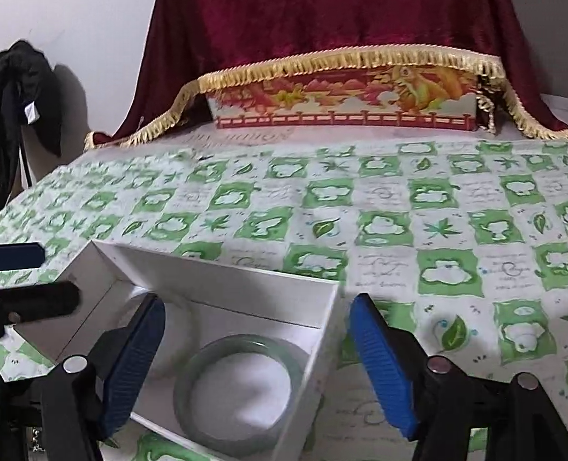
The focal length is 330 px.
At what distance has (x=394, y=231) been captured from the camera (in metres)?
0.238

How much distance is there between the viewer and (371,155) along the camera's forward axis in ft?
1.111

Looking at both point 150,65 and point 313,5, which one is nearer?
point 313,5

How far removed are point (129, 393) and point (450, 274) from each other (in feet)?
0.634

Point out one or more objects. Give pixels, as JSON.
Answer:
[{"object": "sharper bangle", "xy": [196, 399]}]

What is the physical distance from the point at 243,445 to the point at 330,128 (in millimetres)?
395

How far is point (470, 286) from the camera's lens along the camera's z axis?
0.604ft

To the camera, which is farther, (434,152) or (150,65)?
(150,65)

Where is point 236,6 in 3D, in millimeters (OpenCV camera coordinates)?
(-57, -294, 356)

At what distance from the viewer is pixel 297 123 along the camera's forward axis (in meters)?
0.459

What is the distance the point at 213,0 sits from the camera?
360 mm

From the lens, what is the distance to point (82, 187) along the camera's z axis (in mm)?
407

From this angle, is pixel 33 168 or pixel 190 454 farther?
pixel 33 168

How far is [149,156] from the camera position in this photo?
44.0 centimetres

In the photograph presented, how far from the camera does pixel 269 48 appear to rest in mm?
383

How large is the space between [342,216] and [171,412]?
18.9cm

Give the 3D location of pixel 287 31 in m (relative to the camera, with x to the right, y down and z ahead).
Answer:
(0.009, -0.250, 0.362)

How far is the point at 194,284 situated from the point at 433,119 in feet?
1.174
